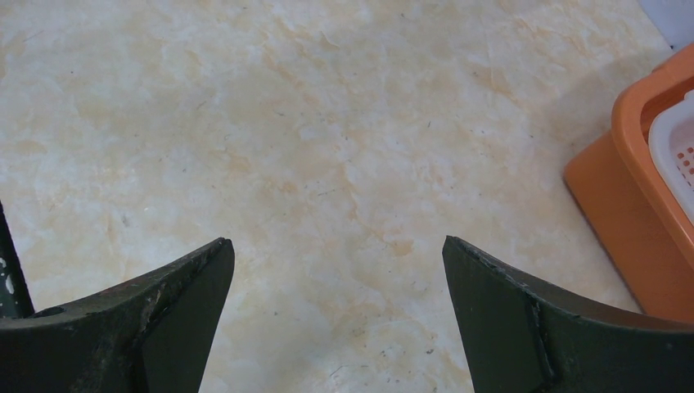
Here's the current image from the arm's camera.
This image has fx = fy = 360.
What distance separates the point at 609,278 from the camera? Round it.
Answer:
I'd say 33 centimetres.
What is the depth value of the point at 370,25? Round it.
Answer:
Roughly 37 centimetres.
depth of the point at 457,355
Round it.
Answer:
Maybe 30 centimetres.
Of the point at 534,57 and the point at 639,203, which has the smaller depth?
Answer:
The closer one is the point at 639,203.
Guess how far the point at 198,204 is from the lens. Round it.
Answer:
That's 30 centimetres.
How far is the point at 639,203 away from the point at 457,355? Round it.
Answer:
~19 centimetres
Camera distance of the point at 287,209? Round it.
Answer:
31 centimetres from the camera.
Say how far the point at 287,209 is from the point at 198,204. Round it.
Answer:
That's roughly 7 centimetres.
